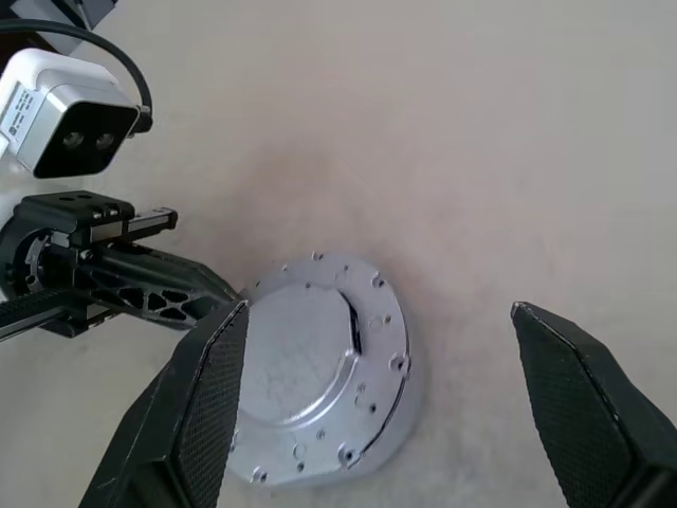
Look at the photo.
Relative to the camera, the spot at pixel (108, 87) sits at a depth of 177 millimetres.
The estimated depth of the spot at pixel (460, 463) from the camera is 152 millimetres.
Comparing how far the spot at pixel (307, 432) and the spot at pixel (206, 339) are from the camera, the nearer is the spot at pixel (206, 339).
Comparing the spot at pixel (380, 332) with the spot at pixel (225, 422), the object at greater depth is the spot at pixel (380, 332).
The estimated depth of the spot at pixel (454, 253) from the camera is 198 millimetres.
